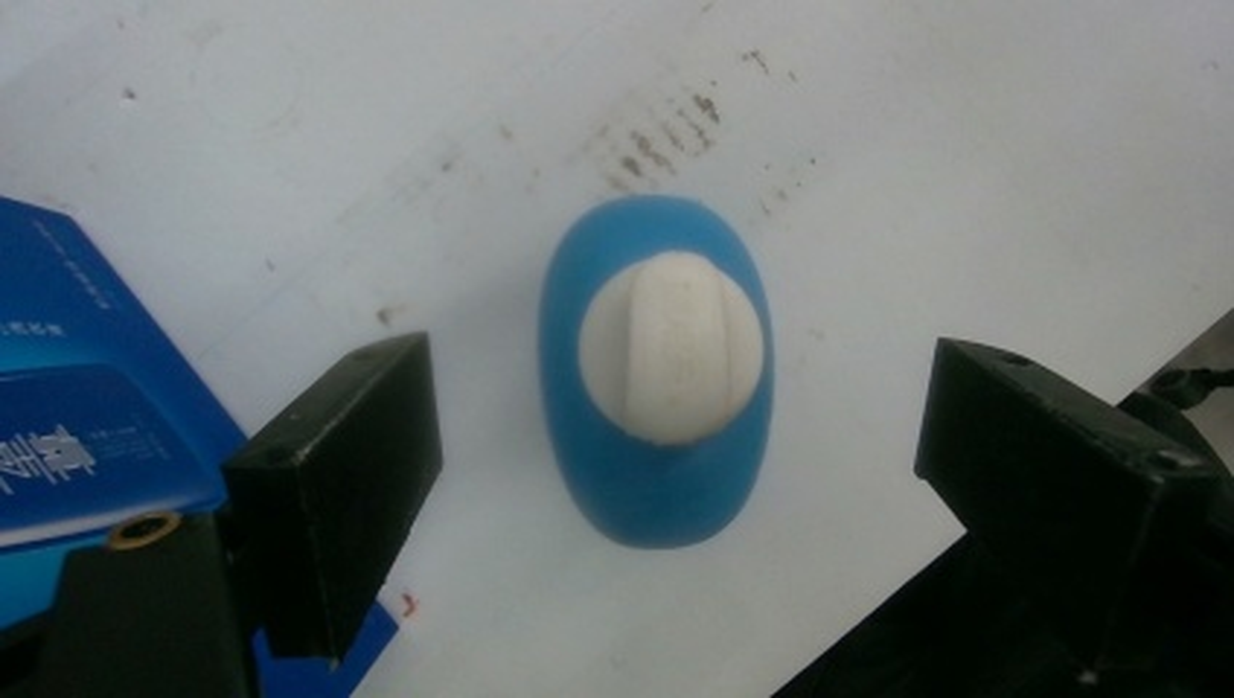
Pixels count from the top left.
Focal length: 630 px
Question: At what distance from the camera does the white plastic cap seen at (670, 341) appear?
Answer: 10.2 centimetres, roughly.

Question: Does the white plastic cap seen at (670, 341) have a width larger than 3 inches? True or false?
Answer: False

